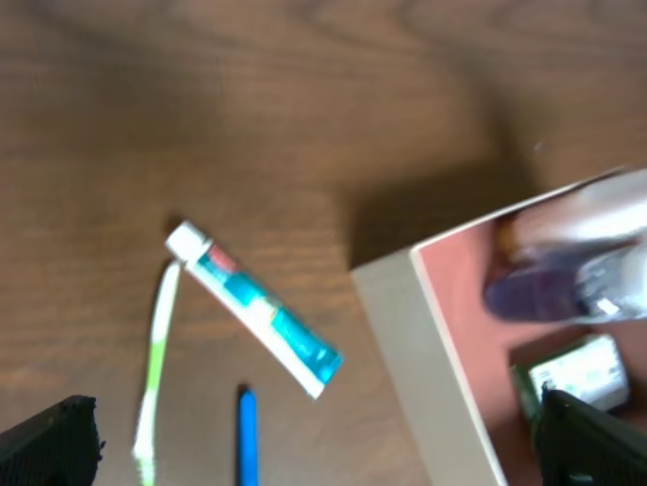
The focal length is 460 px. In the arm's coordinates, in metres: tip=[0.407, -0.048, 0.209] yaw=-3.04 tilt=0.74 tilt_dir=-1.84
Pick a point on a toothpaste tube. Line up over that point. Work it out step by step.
Toothpaste tube: pixel (308, 358)
Spot straight below the gripper: (201, 376)
Offset right in the picture ≈ 0.070 m
Offset up in the picture ≈ 0.013 m
Picture right, in the arm's axes = (cos(yaw), sin(yaw)) = (cos(-3.04), sin(-3.04)) = (-0.995, -0.101)
Picture up, in the arm's axes = (-sin(yaw), cos(yaw)) = (0.101, -0.995)
Move = offset right · picture right + offset up · picture up = 0.070 · (-0.995, -0.101) + 0.013 · (0.101, -0.995) = (-0.068, -0.020) m
Target = tip + move = (0.407, -0.048) + (-0.068, -0.020) = (0.339, -0.068) m
Length of the move = √((-0.068)² + (-0.020)²) = 0.071 m
Already lined up (within 0.02 m)? 0.071 ≥ 0.02, so no
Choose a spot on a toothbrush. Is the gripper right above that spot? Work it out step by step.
Toothbrush: pixel (141, 451)
Spot straight below the gripper: (201, 376)
Offset right in the picture ≈ -0.033 m
Offset up in the picture ≈ -0.043 m
Picture right, in the arm's axes = (cos(yaw), sin(yaw)) = (cos(-3.04), sin(-3.04)) = (-0.995, -0.101)
Picture up, in the arm's axes = (-sin(yaw), cos(yaw)) = (0.101, -0.995)
Move = offset right · picture right + offset up · picture up = -0.033 · (-0.995, -0.101) + (-0.043) · (0.101, -0.995) = (0.028, 0.046) m
Target = tip + move = (0.407, -0.048) + (0.028, 0.046) = (0.435, -0.002) m
Length of the move = √(0.028² + 0.046²) = 0.054 m
Lined up (within 0.02 m)? 0.054 ≥ 0.02, so no
